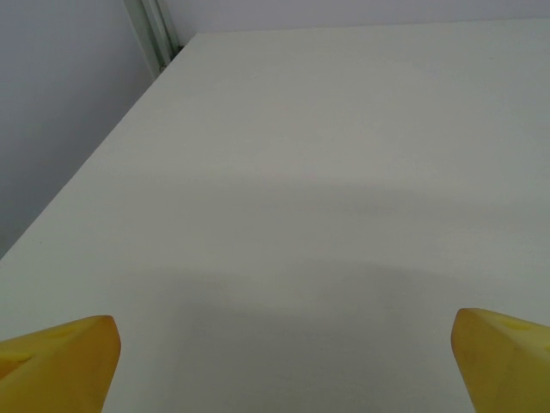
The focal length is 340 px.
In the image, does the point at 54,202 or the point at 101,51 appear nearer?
the point at 54,202

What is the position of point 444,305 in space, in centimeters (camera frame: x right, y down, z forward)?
(8.8, 5.0, 17.0)

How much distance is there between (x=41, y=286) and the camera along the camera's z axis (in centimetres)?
20.2

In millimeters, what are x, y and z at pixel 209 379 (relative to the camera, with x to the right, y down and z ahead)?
(-30, 81, 157)

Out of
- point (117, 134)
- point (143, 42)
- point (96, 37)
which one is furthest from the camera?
point (143, 42)

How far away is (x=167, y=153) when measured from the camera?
0.922 feet

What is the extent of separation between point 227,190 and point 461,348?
0.597 ft

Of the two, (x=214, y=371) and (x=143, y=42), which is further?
(x=143, y=42)

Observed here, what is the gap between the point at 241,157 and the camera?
0.267 meters

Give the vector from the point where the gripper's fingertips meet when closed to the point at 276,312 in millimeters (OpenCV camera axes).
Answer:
(0, 21, 84)

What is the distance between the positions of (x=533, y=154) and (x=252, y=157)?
0.668 ft

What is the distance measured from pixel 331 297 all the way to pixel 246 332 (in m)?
0.048

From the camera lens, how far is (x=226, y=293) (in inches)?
7.35

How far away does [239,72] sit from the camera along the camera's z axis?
1.205ft

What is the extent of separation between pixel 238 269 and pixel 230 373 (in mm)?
57

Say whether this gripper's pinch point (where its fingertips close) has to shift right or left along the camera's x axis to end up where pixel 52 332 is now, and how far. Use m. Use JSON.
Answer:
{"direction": "left", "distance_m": 0.056}

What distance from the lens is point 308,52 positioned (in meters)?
0.383

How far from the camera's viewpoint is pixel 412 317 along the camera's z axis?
0.550 ft

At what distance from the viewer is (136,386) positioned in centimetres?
15.8

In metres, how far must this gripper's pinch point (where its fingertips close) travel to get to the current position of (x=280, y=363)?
0.077

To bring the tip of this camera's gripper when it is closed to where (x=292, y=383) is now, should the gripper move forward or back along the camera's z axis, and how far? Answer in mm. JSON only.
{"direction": "forward", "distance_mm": 59}

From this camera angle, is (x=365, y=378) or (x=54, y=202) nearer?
(x=365, y=378)

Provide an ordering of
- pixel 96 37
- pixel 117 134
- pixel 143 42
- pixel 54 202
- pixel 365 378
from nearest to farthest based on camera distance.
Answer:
pixel 365 378, pixel 54 202, pixel 117 134, pixel 96 37, pixel 143 42

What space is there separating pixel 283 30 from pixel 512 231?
1.161 ft

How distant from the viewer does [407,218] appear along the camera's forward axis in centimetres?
21.0

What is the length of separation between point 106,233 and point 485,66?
0.369 metres

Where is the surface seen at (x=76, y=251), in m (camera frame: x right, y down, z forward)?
(-0.128, 0.029, 0.218)
